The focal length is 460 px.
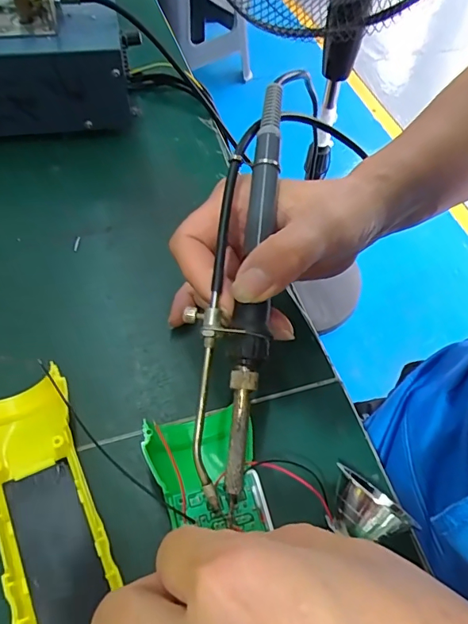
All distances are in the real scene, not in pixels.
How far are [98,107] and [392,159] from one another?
0.226 metres

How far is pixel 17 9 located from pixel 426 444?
1.366ft

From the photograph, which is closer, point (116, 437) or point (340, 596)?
point (340, 596)

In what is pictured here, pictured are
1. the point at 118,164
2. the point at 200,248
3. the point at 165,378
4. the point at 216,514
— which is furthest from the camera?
the point at 118,164

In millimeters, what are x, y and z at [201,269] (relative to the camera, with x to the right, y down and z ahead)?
(-16, -20, 221)

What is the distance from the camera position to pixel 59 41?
12.85 inches

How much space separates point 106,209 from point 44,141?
0.301ft

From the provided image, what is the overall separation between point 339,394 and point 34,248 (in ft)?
0.725

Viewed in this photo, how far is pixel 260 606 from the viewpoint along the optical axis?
0.114 meters

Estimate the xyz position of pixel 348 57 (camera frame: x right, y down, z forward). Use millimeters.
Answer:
(180, -400, 726)

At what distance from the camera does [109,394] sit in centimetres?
25.7

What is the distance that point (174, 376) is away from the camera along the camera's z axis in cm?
26.5

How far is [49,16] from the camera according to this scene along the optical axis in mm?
337

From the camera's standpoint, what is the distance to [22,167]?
355 mm

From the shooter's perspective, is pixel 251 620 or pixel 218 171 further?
pixel 218 171

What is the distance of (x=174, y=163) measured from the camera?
0.383 m

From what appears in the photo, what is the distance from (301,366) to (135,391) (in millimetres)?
97

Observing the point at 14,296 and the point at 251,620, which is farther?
the point at 14,296

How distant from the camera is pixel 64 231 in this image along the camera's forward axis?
1.055 ft

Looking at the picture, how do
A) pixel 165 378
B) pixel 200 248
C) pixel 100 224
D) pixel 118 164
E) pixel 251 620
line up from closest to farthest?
pixel 251 620 < pixel 200 248 < pixel 165 378 < pixel 100 224 < pixel 118 164

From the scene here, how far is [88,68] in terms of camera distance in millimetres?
337

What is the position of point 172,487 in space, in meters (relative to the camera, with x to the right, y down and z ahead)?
(-0.028, 0.079, 0.207)

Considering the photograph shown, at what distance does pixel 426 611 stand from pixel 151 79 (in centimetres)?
43.9
